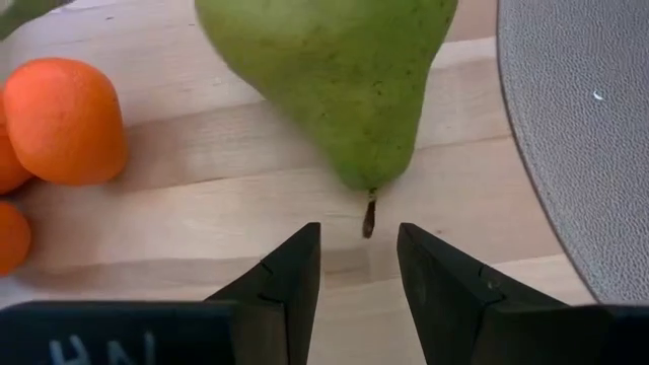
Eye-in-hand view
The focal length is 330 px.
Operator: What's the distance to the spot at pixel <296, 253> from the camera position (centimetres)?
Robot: 8.1 cm.
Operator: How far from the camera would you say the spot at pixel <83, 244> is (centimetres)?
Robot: 12.9 cm.
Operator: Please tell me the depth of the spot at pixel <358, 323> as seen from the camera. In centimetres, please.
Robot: 12.2 cm.
